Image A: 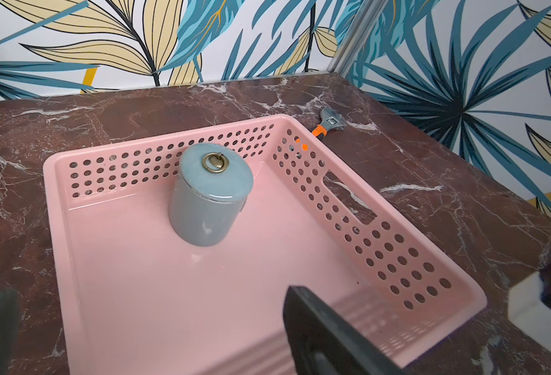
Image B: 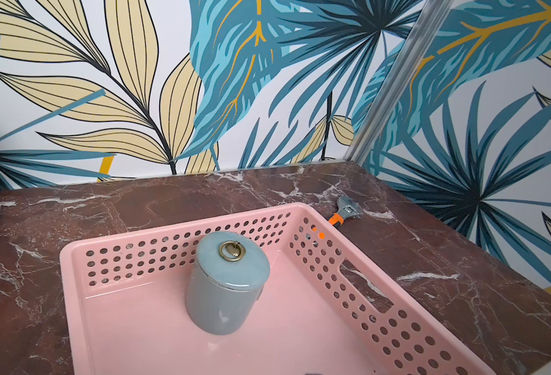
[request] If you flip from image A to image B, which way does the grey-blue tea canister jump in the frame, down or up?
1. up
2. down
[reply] 2.
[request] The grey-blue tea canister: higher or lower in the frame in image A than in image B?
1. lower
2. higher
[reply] 2.
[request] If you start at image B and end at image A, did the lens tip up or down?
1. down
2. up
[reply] 1.
